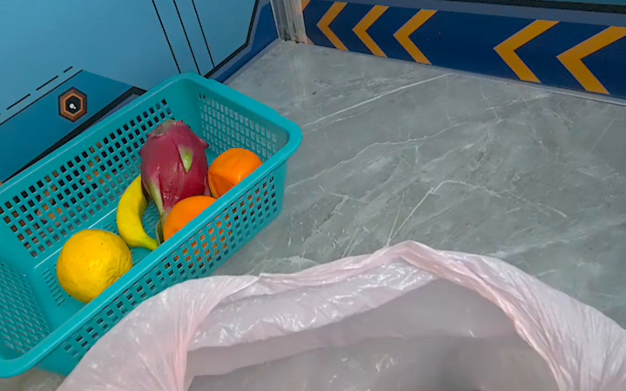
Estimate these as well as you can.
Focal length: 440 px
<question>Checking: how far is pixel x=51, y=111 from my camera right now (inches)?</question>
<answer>22.3 inches</answer>
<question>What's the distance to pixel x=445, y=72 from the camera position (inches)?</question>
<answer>26.8 inches</answer>
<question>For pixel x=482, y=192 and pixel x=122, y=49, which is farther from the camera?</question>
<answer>pixel x=122, y=49</answer>
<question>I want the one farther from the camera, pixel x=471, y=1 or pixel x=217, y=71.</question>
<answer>pixel x=217, y=71</answer>
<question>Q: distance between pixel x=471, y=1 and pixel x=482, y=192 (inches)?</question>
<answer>12.5 inches</answer>
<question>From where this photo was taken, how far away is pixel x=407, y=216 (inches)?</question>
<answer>20.0 inches</answer>
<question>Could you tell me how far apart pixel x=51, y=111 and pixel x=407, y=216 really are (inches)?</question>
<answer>19.4 inches</answer>
